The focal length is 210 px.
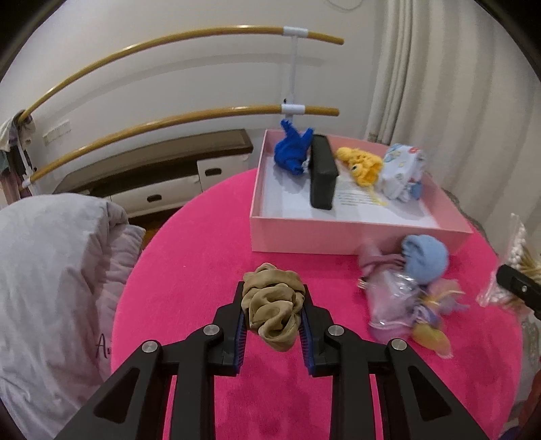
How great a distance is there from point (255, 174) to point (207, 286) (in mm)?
208

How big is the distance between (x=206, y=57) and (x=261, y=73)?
14.79 inches

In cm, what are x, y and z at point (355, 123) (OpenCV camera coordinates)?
(65.6, -92.2, 148.5)

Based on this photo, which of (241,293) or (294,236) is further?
(294,236)

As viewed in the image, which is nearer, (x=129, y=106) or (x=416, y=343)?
(x=416, y=343)

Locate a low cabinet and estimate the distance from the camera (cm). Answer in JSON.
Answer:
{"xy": [152, 179], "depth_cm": 108.4}

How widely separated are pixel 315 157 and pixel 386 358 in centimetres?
24.4

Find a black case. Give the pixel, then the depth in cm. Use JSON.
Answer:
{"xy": [323, 176], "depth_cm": 23.1}

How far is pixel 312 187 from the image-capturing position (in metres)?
0.260

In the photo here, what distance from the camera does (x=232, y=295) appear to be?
7.45 inches

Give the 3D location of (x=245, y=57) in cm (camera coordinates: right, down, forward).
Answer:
(-17.5, -109.9, 97.0)

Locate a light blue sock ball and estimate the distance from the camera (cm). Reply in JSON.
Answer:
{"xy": [426, 259], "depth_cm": 15.5}

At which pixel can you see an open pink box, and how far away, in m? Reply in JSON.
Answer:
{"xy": [355, 234], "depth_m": 0.196}

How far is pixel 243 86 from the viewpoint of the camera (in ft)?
3.662

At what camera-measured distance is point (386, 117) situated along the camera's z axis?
1.232 m

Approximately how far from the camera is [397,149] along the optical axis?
269 millimetres

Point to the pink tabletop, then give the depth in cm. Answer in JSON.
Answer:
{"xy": [203, 271], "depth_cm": 20.7}

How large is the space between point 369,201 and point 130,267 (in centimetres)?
55.5

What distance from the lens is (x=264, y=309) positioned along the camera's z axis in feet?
0.307

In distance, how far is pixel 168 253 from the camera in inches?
8.72

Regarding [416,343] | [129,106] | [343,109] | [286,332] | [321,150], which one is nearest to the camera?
[286,332]

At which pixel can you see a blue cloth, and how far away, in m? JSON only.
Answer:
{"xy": [292, 152], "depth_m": 0.276}

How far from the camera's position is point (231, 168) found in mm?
1165
